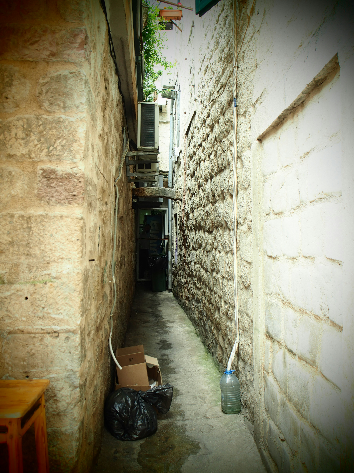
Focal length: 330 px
Need depth of the cardboard box at (136,369) from the camera. 2.56 m.
What distance is the plastic water bottle at (230,393) from the camera at? 2.52 m.
Taking the point at (349,225) as the reference, how far behind it is the black garbage bag at (136,411) in depth? 0.97 m.
Quick check: how far is the black garbage bag at (136,411) from the cardboard box at (136,369)? 0.33 m.
How far from the point at (322,93) is the point at (67,257)? 1.47 m.
